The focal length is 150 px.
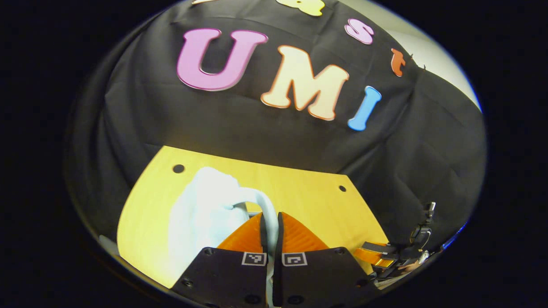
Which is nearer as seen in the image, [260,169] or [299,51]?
[299,51]

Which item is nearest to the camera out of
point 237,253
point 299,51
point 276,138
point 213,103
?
point 237,253

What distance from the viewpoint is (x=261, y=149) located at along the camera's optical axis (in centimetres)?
68.0

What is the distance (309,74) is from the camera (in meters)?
0.449

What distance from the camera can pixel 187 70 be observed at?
14.36 inches

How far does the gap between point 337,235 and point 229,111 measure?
0.702m

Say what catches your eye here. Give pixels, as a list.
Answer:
- pale lid (204,215)

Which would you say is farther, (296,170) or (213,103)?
(296,170)

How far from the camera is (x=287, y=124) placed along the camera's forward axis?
0.606 m

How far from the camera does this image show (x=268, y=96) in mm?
504

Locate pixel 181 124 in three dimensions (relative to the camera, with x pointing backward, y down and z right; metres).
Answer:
(-0.516, -0.147, -0.404)

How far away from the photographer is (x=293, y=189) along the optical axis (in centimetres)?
61.6

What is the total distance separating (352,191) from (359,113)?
0.507 metres

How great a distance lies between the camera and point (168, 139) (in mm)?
545

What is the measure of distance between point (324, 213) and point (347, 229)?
13.8 centimetres

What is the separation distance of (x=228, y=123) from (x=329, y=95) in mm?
446

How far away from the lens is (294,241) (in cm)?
8.4

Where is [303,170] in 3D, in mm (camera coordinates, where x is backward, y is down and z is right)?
(-782, 104, 168)
